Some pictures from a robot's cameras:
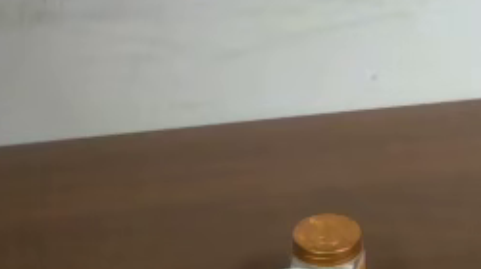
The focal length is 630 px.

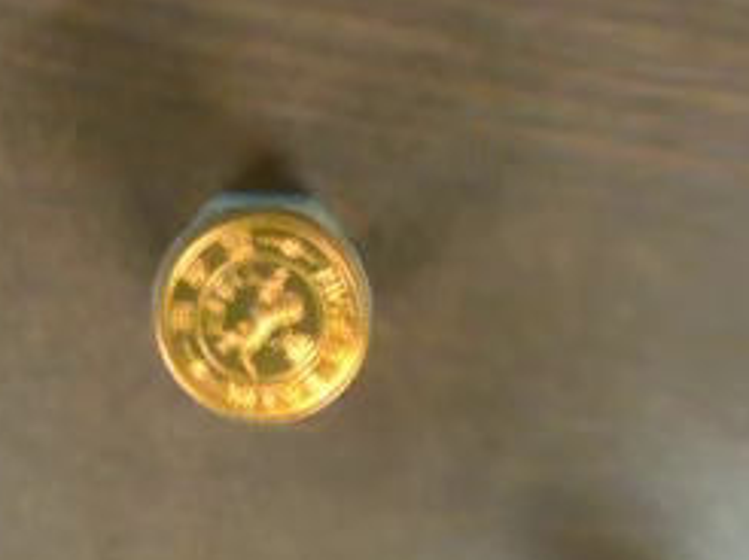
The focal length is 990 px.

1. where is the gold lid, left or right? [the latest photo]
Left
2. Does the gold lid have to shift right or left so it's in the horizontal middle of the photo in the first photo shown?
Left
